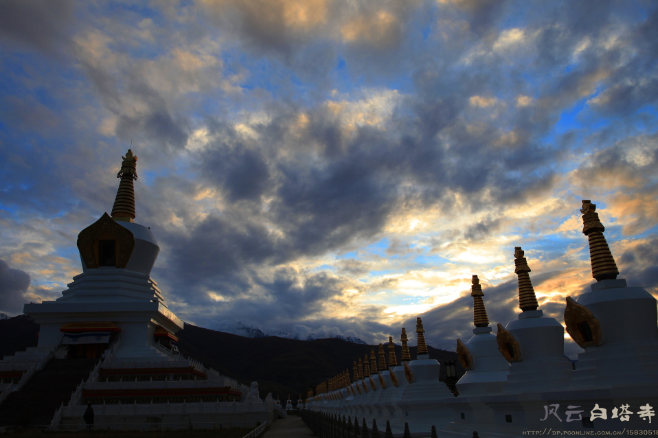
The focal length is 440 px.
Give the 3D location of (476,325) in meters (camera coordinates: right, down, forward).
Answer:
(5.95, 4.29, 18.07)

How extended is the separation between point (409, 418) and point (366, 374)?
2094 centimetres

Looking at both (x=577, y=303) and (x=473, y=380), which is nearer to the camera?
(x=577, y=303)

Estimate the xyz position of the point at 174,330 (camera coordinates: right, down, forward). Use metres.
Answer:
(-18.33, 13.15, 51.73)

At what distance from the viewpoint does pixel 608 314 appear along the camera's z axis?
9.79 meters

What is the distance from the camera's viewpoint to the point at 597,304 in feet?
32.8

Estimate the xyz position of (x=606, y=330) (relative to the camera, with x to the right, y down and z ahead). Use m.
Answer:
(6.04, 2.43, 9.81)

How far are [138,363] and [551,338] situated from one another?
31.7 metres

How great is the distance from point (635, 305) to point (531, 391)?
3365mm

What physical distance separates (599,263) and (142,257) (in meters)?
44.5

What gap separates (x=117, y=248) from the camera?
147 feet

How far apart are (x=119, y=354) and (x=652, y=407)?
131 feet

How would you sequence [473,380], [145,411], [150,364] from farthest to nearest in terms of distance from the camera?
[150,364] → [145,411] → [473,380]

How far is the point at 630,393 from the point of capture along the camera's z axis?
818cm

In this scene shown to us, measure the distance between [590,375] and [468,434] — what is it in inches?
207

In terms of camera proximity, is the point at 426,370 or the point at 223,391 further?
the point at 223,391

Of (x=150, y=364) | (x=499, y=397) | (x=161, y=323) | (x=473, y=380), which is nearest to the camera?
(x=499, y=397)

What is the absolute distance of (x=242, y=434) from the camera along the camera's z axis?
77.4 feet

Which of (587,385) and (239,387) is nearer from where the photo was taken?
(587,385)

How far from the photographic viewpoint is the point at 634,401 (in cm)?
822

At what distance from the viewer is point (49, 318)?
40.8 meters

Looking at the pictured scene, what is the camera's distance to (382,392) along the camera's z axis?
89.3 ft

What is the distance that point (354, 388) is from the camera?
3839cm
